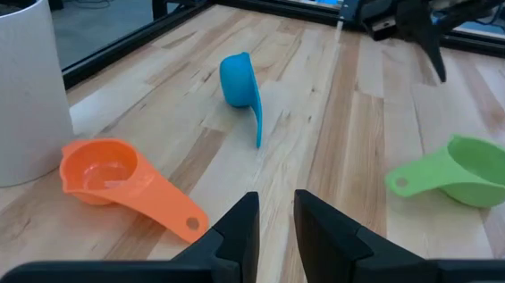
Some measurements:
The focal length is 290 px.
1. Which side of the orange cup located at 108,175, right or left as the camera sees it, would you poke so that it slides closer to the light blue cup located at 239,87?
left
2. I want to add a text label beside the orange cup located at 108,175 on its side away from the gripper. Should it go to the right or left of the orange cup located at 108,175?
left
